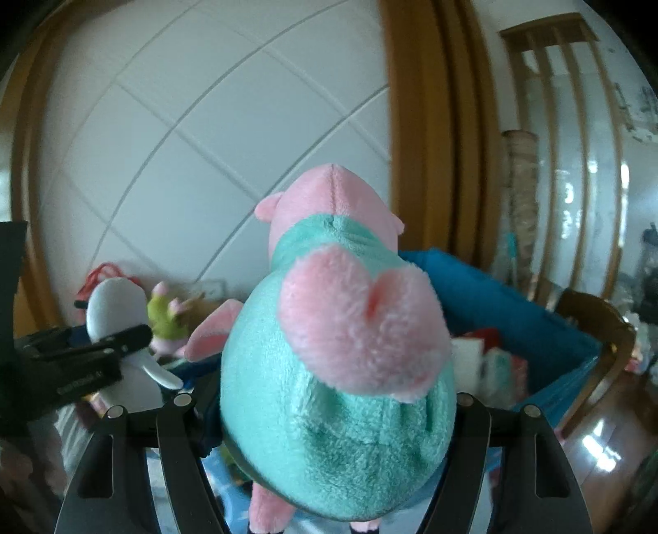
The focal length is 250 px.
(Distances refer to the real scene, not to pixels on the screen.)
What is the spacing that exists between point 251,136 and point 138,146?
1.338 ft

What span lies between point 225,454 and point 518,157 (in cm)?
143.1

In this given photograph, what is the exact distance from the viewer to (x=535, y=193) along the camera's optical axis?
0.814m

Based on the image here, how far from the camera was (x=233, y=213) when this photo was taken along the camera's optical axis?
78.1 cm

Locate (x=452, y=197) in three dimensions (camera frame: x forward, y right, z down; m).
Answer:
(0.829, 0.482, -0.314)

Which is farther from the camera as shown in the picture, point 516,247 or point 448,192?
point 516,247

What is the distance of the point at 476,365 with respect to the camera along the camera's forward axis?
27.3 cm

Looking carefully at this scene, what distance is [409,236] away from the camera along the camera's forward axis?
0.837 metres

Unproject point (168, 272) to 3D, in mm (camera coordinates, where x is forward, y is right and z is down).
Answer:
(786, -552, -30)

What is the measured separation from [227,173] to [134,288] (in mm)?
688

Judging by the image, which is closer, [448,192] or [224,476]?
[224,476]

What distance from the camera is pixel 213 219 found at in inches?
30.30

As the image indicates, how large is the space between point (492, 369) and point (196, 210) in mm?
880

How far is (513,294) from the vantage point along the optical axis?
404 mm

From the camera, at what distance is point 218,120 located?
25.78 inches

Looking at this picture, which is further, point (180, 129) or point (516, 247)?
point (516, 247)

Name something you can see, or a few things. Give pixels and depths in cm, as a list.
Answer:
- teal dress (336, 438): 5.4 cm

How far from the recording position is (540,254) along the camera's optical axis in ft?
3.224
